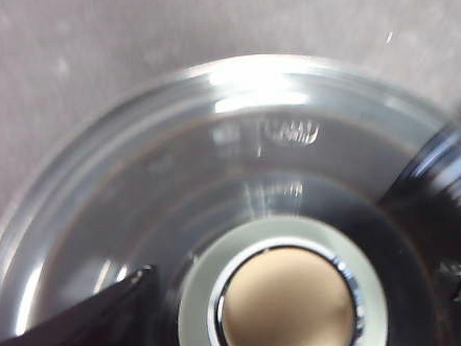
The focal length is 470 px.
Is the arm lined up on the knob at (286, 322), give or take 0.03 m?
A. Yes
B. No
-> A. Yes
